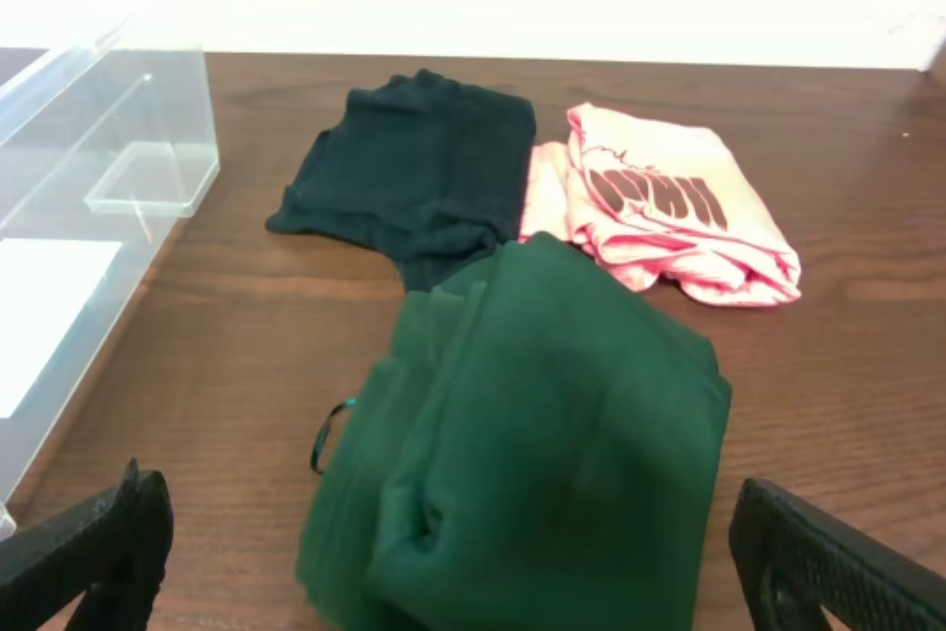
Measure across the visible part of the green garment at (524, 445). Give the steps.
Actual size ≈ 13.9 cm
Edge pixels: (353, 416), (714, 479)
Apparent size = √((714 - 353)² + (479 - 416)²) = 366 px
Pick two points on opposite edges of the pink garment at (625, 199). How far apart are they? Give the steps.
Actual size ≈ 15.5 cm
Edge pixels: (530, 180), (779, 232)
Apparent size = √((779 - 530)² + (232 - 180)²) = 254 px
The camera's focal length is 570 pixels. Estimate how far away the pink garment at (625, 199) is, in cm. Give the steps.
Distance = focal length × actual size / apparent size = 570 × 15.5 / 254 = 34.8 cm
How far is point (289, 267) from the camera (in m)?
0.336
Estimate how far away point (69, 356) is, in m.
0.262
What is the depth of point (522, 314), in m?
0.200
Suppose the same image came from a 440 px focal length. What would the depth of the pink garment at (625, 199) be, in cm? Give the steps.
Distance = focal length × actual size / apparent size = 440 × 15.5 / 254 = 26.9 cm
